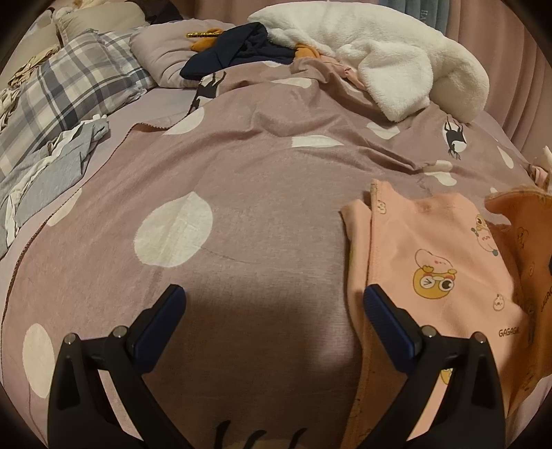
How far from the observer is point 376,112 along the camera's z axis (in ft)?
1.029

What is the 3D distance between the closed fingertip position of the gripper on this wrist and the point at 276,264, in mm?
11

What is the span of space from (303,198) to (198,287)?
0.110 m

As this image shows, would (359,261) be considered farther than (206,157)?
No

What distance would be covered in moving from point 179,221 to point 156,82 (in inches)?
22.44

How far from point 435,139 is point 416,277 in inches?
12.20

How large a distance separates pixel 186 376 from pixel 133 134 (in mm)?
324

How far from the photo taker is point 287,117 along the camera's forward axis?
0.245 metres

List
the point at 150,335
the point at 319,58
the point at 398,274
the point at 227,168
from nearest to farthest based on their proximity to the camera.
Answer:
the point at 150,335
the point at 398,274
the point at 227,168
the point at 319,58

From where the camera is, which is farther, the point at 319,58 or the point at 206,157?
the point at 319,58

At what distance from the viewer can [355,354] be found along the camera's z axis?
0.328 feet

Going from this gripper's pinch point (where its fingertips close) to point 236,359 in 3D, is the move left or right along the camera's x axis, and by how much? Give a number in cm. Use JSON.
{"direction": "left", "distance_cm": 2.2}

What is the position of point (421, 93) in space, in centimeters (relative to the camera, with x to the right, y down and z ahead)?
(25.0, -23.2, 25.0)

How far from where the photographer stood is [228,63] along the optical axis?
335mm

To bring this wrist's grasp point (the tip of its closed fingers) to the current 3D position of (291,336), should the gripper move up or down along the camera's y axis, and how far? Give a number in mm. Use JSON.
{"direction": "down", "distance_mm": 27}

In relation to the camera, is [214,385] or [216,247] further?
[216,247]

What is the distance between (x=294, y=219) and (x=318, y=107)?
0.216 m

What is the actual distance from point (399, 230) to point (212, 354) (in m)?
0.159

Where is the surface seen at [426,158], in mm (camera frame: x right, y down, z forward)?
(206, -93, 229)

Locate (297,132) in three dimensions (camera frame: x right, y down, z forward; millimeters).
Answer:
(25, -116, 245)

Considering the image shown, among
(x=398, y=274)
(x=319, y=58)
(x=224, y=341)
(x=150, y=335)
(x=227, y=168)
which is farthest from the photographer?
(x=319, y=58)

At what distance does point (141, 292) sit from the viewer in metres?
0.113

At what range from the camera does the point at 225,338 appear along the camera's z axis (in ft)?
0.339

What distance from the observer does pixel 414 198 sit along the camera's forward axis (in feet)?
0.638

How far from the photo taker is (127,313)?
0.336 ft

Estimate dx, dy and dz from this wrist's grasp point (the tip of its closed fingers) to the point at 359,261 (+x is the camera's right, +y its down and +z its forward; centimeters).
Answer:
(5.5, -1.1, 0.3)

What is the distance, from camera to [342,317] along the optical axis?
11.4cm
